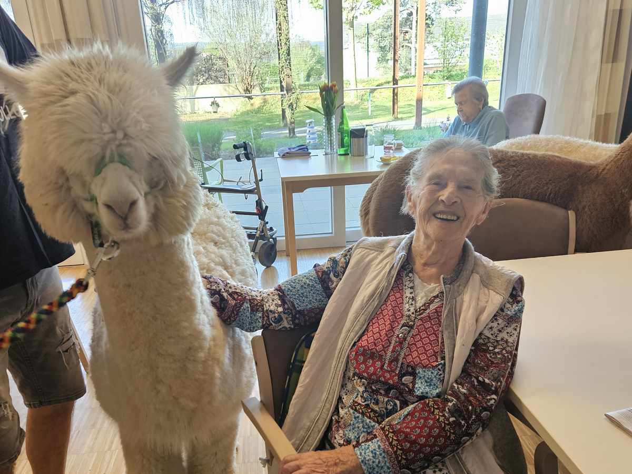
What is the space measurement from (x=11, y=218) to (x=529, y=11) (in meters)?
3.67

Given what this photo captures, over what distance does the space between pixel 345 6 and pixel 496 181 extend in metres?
2.54

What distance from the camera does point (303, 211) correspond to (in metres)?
3.72

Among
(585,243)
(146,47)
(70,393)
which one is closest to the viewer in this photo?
(70,393)

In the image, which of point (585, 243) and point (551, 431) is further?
point (585, 243)

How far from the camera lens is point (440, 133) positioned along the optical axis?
3756 mm

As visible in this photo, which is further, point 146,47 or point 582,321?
point 146,47

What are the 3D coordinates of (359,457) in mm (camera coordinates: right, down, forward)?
(93, 473, 921)

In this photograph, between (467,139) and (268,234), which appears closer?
(467,139)

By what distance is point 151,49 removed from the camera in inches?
123

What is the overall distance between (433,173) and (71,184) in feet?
2.95

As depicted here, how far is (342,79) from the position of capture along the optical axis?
337cm

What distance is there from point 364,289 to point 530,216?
0.91 meters

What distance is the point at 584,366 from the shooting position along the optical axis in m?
0.94

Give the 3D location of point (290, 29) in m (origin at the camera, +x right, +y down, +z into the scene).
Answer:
(-0.19, -1.56, 3.23)

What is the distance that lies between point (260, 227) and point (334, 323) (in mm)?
1984

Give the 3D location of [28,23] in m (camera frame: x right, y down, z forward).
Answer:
(-1.82, -1.35, 2.72)

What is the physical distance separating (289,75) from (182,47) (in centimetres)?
81

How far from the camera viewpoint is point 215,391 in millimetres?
1003

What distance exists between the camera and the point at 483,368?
958 mm

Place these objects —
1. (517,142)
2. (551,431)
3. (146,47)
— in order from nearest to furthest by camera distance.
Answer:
(551,431)
(517,142)
(146,47)

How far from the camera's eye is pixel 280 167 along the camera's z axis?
2.78 m

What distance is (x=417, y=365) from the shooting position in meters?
1.04
